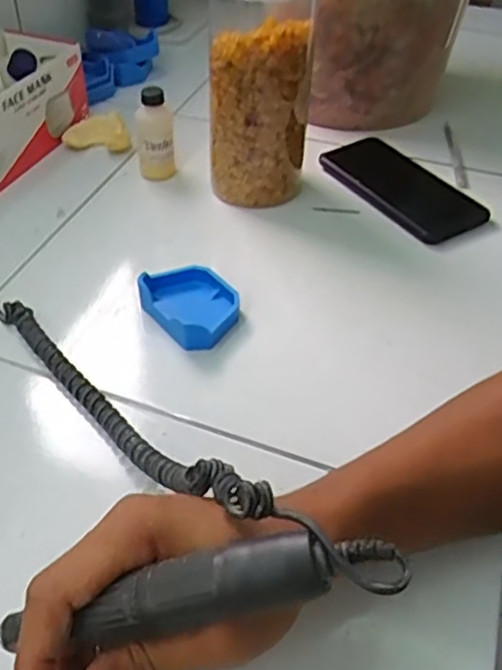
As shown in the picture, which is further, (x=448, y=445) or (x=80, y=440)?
(x=80, y=440)

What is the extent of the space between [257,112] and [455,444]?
329mm

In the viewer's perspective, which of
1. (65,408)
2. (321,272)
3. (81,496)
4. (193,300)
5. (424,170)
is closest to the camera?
(81,496)

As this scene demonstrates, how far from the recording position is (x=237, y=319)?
49.0 cm

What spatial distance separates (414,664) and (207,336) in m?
0.240

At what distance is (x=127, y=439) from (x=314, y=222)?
0.975 ft

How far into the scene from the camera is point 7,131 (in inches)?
23.45

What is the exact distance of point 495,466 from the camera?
1.136 feet

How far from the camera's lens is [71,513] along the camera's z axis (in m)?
0.380

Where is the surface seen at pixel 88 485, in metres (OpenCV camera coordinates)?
(-0.101, 0.093, 0.394)

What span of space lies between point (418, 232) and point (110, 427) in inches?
12.91

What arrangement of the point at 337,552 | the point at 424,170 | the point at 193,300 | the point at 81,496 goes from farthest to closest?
the point at 424,170 > the point at 193,300 > the point at 81,496 > the point at 337,552

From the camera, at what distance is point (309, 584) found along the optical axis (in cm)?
24.0

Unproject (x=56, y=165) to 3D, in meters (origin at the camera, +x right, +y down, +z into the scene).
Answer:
(-0.203, -0.176, 0.653)

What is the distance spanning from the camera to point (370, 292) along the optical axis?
0.544 m

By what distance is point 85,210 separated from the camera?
0.591 m

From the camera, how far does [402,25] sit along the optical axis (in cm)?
64.1

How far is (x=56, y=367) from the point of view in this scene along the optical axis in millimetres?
446

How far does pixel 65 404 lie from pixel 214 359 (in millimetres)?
111

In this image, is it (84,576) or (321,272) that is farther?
(321,272)

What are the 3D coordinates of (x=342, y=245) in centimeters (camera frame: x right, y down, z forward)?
(8.1, -8.1, 58.6)

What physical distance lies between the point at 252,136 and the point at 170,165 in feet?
0.385

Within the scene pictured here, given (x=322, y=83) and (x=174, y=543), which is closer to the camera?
(x=174, y=543)
